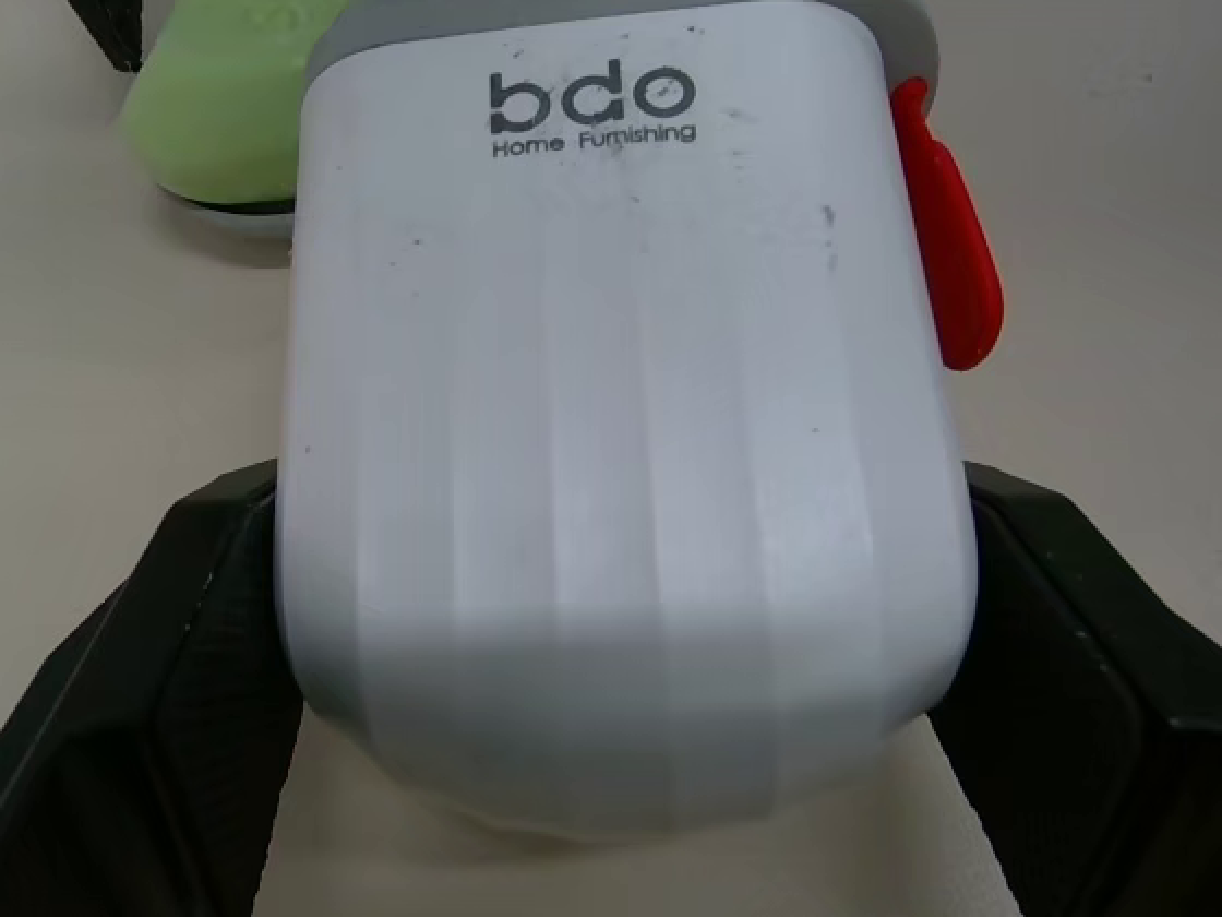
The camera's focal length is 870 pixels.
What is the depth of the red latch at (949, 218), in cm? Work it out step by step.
Actual span: about 3.2 cm
Endpoints: (919, 79), (980, 361)
Apparent span = sqrt((980 - 919)^2 + (361 - 79)^2) = 289 px
Distance = focal length * actual span / apparent span = 870 * 3.2 / 289 = 9.6 cm
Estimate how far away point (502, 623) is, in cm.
6.5
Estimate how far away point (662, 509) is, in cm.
6.7
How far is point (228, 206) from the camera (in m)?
0.150
